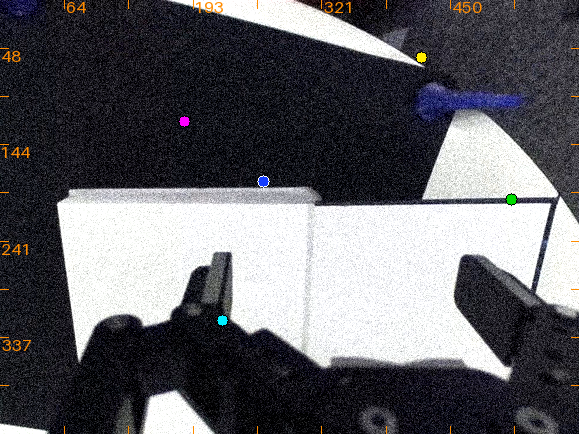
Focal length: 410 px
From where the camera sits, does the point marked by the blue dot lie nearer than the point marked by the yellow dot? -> yep
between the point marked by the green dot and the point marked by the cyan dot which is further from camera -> point marked by the green dot
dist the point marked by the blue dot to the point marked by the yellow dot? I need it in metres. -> 0.836
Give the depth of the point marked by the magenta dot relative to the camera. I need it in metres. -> 0.334
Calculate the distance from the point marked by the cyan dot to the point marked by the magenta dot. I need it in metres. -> 0.259
